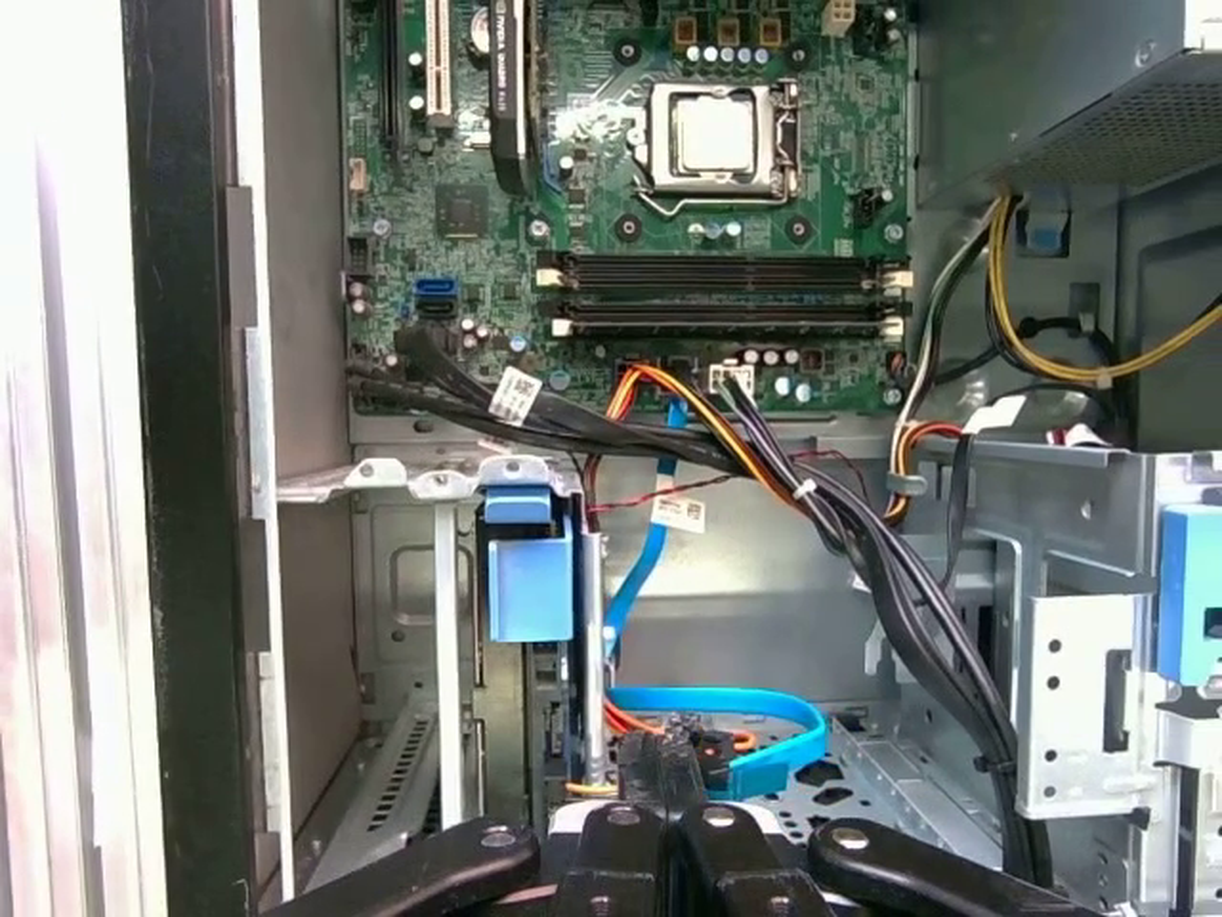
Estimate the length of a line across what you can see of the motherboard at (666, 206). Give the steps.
True size ≈ 24.3 cm
Edge pixels: (346, 206), (905, 206)
Size in the image = 905 − 346 = 559 px
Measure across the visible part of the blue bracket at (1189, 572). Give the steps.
True size ≈ 4.6 cm
Edge pixels: (1189, 505), (1189, 684)
Size in the image = 684 − 505 = 179 px
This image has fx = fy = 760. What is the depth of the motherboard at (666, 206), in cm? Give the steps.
Distance = focal length × true size ÷ size in the image = 760 × 24.3 ÷ 559 = 33.0 cm
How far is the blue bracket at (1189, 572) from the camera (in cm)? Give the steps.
Distance = focal length × true size ÷ size in the image = 760 × 4.6 ÷ 179 = 19.5 cm
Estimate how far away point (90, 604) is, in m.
0.34
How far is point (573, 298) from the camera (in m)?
0.32
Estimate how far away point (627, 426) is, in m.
0.27
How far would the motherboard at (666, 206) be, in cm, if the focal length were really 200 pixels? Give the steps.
Distance = focal length × true size ÷ size in the image = 200 × 24.3 ÷ 559 = 8.7 cm
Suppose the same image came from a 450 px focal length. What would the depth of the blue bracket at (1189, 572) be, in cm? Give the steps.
Distance = focal length × true size ÷ size in the image = 450 × 4.6 ÷ 179 = 11.6 cm
